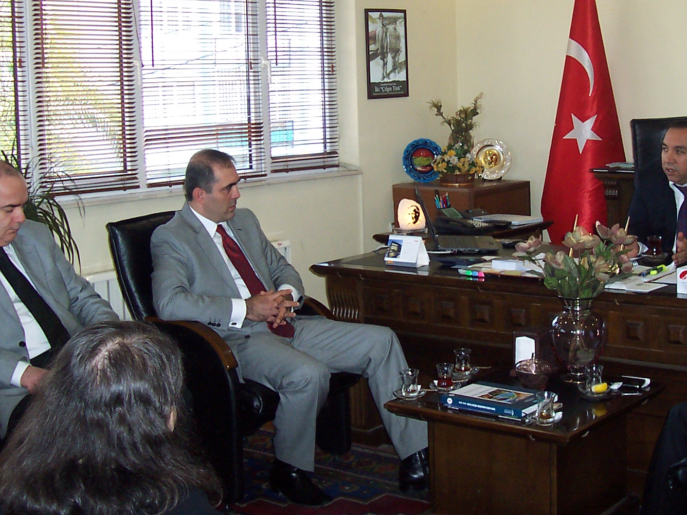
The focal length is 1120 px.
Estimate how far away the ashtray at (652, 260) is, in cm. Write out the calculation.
Edge pixels: (636, 262), (671, 259)
Physical size ≈ 13.4 cm
Size in the image = √((671 − 636)² + (262 − 259)²) = 35 px
Depth = focal length × physical size ÷ size in the image = 1120 × 13.4 ÷ 35 = 428.8 cm
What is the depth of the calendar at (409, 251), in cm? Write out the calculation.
Edge pixels: (384, 259), (429, 259)
Physical size ≈ 18.5 cm
Size in the image = 429 − 384 = 45 px
Depth = focal length × physical size ÷ size in the image = 1120 × 18.5 ÷ 45 = 460.4 cm
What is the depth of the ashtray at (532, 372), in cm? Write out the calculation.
Edge pixels: (515, 370), (555, 370)
Physical size ≈ 13.4 cm
Size in the image = 555 − 515 = 40 px
Depth = focal length × physical size ÷ size in the image = 1120 × 13.4 ÷ 40 = 375.2 cm
